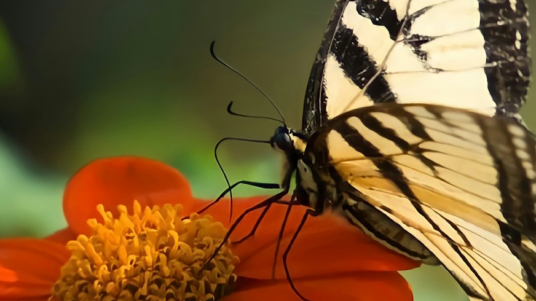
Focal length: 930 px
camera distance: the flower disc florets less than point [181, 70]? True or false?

True.

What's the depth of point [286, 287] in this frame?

13.7 cm.

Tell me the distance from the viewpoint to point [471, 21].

15.6 cm.

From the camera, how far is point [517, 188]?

12.5 cm.

